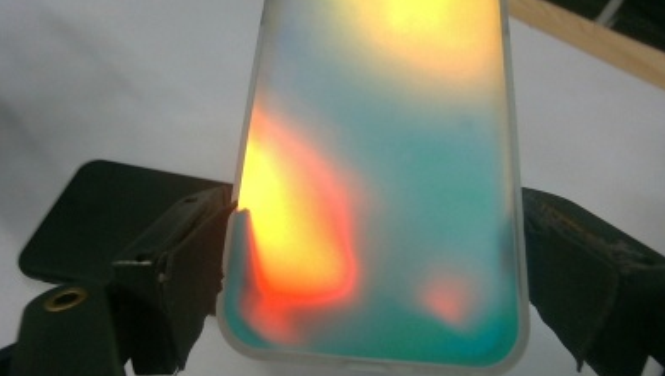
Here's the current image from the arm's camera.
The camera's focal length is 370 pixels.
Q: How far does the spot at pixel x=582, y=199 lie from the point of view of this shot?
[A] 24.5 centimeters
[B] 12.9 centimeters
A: A
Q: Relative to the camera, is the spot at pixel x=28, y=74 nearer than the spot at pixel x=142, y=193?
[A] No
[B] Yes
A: A
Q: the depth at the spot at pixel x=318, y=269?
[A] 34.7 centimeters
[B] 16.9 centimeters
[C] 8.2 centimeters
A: C
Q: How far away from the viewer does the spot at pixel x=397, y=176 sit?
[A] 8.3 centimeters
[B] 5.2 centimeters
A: A
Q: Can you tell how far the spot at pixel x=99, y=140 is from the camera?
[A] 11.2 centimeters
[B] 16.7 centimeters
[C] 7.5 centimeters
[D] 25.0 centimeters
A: D
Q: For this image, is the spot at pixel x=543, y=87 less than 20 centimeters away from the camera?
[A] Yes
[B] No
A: B
